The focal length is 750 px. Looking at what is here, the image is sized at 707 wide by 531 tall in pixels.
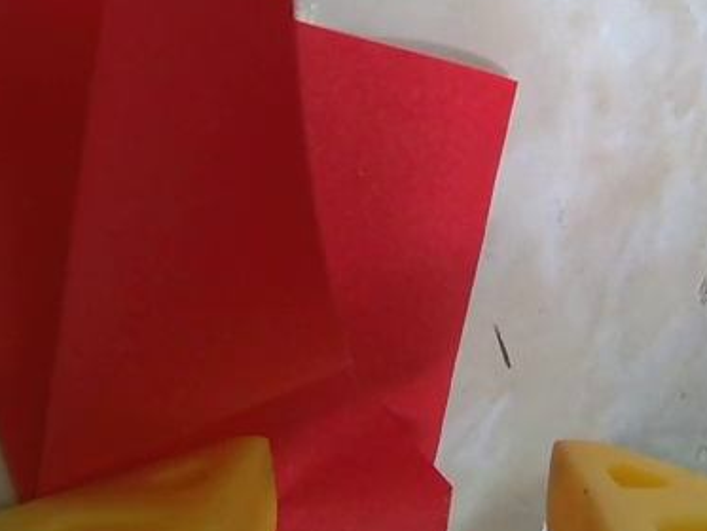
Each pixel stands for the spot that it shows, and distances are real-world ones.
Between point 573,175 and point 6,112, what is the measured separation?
0.290ft

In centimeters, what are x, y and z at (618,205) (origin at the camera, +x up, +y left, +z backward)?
(1.1, -4.9, -13.5)

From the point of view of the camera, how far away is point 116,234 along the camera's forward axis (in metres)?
0.073

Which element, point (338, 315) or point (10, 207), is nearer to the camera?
point (10, 207)

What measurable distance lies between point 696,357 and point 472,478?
0.269ft

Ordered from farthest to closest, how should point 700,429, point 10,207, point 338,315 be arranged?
point 700,429 > point 338,315 > point 10,207

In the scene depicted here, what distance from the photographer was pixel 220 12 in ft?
0.234

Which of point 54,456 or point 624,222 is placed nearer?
point 54,456

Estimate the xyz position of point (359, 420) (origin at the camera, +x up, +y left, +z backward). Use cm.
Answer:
(-2.1, -0.1, -10.3)

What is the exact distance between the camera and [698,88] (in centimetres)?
14.1

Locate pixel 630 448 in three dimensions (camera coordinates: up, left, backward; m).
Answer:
(-0.042, -0.063, -0.169)

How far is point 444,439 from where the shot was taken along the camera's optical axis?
0.398ft

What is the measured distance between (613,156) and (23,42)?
0.099 metres

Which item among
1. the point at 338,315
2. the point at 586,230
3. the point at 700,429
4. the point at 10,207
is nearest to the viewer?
the point at 10,207

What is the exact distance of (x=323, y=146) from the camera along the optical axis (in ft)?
0.281

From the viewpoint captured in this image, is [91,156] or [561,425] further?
[561,425]

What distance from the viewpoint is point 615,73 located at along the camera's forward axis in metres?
0.122

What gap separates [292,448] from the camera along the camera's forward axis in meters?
0.097

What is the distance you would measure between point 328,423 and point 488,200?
3.9 cm

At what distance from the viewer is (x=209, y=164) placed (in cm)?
7.6

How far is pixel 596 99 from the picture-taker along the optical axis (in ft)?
0.394

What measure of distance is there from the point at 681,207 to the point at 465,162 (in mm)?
73
